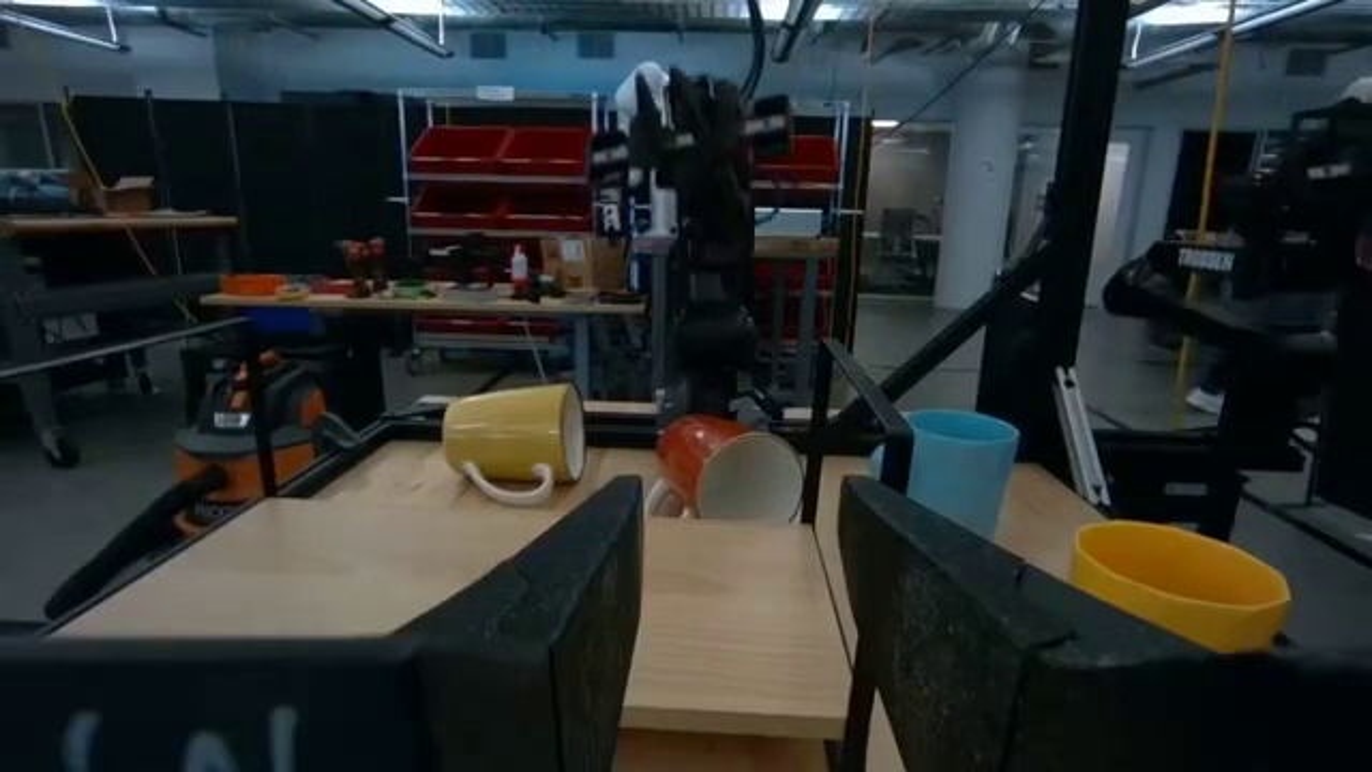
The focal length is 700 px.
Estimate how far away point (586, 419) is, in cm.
84.4
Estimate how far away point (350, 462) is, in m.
0.718
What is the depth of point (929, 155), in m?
4.429
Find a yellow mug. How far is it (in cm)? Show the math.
Pixel: (511, 429)
Endpoints: (447, 454), (583, 441)
Apparent span = sqrt((583 - 447)^2 + (454 - 441)^2) = 137 px
Actual span: about 13.2 cm
Distance from the camera = focal length * actual span / apparent span = 700 * 13.2 / 137 = 67.4 cm
